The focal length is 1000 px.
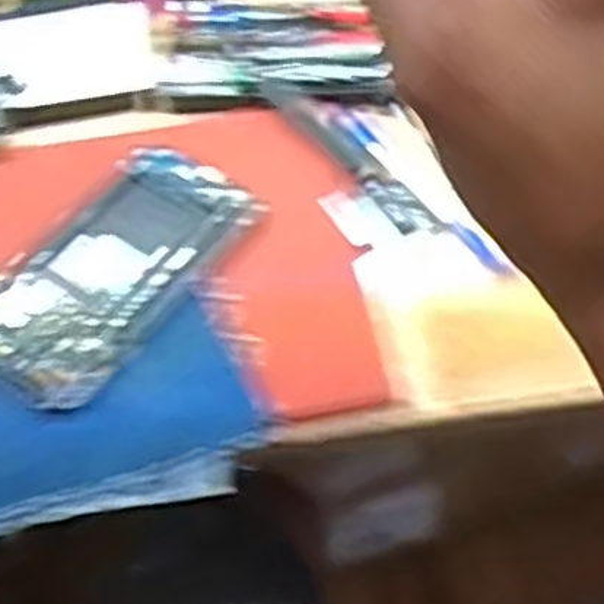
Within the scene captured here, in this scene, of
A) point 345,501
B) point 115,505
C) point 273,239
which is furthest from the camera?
point 345,501

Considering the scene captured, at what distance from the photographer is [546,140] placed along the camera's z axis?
16.4 centimetres

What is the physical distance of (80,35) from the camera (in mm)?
647

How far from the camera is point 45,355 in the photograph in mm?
477

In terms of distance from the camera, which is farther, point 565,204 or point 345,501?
point 345,501

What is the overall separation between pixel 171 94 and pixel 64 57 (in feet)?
0.31

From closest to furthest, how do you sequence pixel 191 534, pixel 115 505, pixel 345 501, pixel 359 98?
pixel 115 505 → pixel 359 98 → pixel 345 501 → pixel 191 534

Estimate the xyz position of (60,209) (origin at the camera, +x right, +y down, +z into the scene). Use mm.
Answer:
(-131, -50, 537)

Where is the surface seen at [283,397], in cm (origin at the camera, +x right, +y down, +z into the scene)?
(-0.8, 4.4, 46.5)

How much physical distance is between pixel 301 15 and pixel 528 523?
62.2 cm

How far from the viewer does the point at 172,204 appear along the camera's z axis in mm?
527

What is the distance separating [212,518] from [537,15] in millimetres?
885

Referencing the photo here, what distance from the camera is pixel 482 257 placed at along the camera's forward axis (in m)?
0.51

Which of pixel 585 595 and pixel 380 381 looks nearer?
pixel 380 381

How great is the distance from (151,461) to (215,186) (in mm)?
158

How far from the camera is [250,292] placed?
0.50m

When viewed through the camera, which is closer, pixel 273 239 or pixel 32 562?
pixel 273 239

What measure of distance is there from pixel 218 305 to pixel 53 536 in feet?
1.89

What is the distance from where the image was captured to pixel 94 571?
0.99 meters

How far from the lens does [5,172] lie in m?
0.56

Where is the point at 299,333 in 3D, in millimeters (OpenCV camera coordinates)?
(-1, 15, 484)

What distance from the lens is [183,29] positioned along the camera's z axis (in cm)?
63.1

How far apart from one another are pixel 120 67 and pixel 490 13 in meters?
0.49
